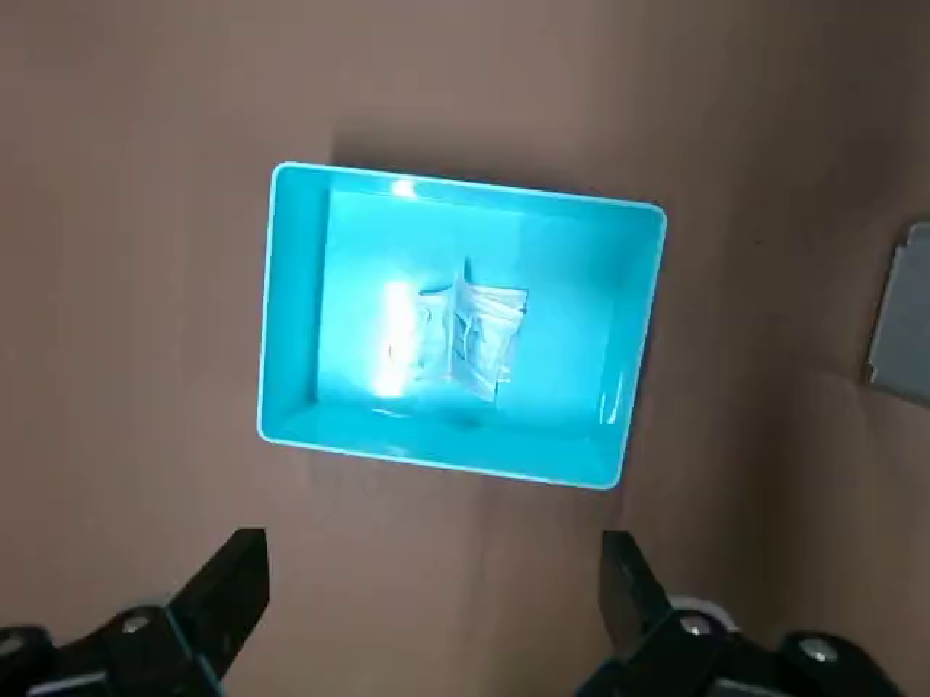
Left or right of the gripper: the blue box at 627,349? right
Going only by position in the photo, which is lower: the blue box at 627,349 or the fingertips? the fingertips
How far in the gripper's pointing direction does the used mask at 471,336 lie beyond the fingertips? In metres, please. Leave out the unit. 0.416
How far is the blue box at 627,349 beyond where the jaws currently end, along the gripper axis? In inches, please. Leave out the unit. 13.8
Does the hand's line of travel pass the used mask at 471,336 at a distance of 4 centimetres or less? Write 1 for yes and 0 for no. 1
